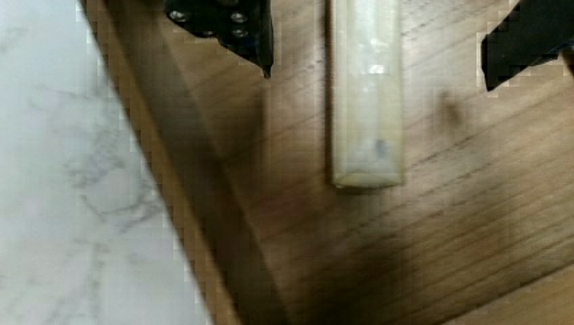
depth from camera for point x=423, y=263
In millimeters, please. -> 211 millimeters.
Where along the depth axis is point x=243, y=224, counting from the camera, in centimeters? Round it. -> 21 centimeters.
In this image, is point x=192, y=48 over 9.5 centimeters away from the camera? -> Yes.
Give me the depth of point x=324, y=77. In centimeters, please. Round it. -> 23 centimeters.
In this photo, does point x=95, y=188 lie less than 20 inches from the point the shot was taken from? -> Yes.
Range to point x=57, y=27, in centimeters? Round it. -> 27 centimeters.
